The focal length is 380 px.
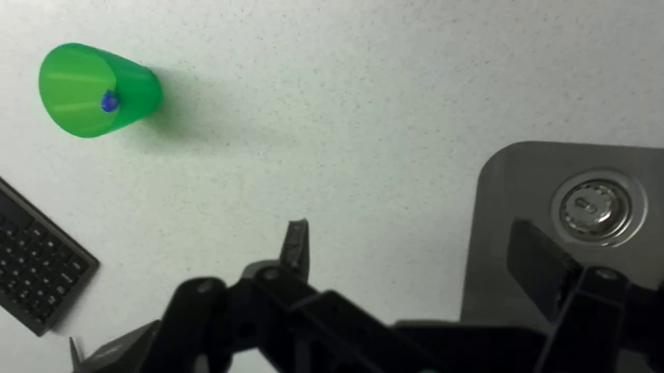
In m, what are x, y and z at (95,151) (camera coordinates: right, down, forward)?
(-0.269, -0.041, 0.430)

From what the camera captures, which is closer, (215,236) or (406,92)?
(406,92)

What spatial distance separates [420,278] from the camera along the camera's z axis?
407 millimetres

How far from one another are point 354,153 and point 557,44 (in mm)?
203

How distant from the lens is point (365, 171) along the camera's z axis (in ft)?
1.267

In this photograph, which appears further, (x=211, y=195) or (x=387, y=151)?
(x=211, y=195)

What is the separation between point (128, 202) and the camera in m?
0.441

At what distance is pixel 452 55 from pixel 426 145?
8.5 centimetres

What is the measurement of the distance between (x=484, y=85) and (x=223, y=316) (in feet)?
1.062

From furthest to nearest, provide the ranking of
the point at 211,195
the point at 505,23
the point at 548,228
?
the point at 211,195
the point at 548,228
the point at 505,23

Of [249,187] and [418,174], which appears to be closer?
[418,174]

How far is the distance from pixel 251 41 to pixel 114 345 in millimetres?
406

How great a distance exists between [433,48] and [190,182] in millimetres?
286

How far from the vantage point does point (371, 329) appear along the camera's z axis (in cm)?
8.7

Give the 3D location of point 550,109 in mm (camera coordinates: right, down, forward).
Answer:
(198, -72, 347)

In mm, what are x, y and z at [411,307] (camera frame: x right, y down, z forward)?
(86, 132, 418)

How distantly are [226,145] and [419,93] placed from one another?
0.203 meters

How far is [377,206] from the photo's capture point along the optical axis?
0.394m

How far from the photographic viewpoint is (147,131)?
0.412 m

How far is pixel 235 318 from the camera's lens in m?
0.112

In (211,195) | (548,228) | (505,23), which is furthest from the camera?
(211,195)

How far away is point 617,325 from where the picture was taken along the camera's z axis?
87 mm

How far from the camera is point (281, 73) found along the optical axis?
37.3cm
